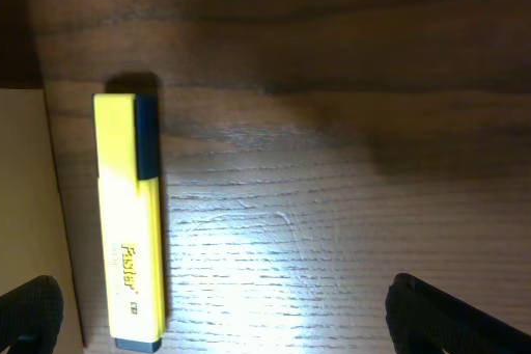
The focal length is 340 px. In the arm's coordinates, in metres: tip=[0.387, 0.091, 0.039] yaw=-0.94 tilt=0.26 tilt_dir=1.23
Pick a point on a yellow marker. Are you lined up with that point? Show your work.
Yellow marker: at (126, 111)
Spot straight below the gripper: (239, 235)
Offset right in the picture ≈ -0.042 m
Offset up in the picture ≈ 0.051 m
Picture right, in the arm's axes = (cos(yaw), sin(yaw)) = (cos(-0.94), sin(-0.94)) = (0.590, -0.808)
Picture up, in the arm's axes = (-sin(yaw), cos(yaw)) = (0.808, 0.590)
Move = offset right * picture right + offset up * picture up = -0.042 * (0.590, -0.808) + 0.051 * (0.808, 0.590) = (0.016, 0.064) m
New position = tip + move = (0.387, 0.091) + (0.016, 0.064) = (0.403, 0.155) m
Length of the move = sqrt(0.016^2 + 0.064^2) = 0.066 m
Lined up (within 0.02 m)? 0.066 >= 0.02, so no
